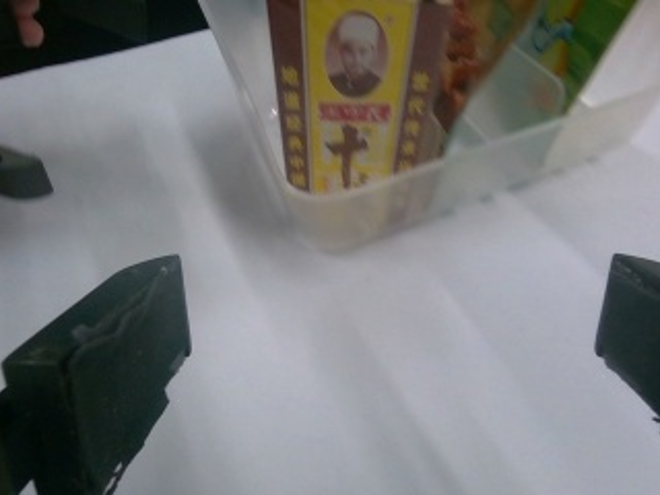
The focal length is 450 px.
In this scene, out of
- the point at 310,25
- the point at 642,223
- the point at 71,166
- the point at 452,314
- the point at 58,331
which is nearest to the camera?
the point at 58,331

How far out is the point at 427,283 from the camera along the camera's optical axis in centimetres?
21.6

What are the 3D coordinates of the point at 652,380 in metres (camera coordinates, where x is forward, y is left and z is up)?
(0.075, -0.057, -0.023)

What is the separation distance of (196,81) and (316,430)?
10.62 inches

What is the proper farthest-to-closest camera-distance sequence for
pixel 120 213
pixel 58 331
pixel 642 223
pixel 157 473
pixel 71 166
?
pixel 71 166, pixel 120 213, pixel 642 223, pixel 157 473, pixel 58 331

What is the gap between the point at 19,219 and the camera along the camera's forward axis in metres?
0.265

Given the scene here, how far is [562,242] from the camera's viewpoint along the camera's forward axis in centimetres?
22.5

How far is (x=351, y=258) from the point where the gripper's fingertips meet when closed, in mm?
117

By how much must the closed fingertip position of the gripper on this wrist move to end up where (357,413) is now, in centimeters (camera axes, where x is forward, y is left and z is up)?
(7.1, 0.3, -6.0)

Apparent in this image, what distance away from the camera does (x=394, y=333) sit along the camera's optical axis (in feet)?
0.664

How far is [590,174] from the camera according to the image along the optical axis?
9.93 inches

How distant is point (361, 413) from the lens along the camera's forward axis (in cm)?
18.3

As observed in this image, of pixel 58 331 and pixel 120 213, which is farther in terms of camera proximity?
pixel 120 213

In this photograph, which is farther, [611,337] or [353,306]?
[353,306]

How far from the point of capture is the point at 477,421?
0.176 metres

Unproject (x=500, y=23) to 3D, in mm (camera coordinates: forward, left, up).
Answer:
(176, -69, 90)

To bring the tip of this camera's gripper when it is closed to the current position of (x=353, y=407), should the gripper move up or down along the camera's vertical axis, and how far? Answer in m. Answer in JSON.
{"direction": "down", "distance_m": 0.058}

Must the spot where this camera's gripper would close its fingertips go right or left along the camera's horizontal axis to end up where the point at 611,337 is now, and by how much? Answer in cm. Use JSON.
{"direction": "right", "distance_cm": 4.1}

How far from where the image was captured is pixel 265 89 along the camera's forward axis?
28.8 centimetres

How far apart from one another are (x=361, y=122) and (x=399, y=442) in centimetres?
12.9

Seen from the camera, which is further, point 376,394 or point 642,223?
point 642,223

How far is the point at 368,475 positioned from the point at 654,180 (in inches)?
8.91

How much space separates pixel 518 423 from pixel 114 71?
369 millimetres

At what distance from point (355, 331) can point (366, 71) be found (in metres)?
0.111

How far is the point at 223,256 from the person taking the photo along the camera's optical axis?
0.237 m

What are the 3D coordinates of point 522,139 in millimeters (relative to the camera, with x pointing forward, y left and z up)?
(205, -91, 51)
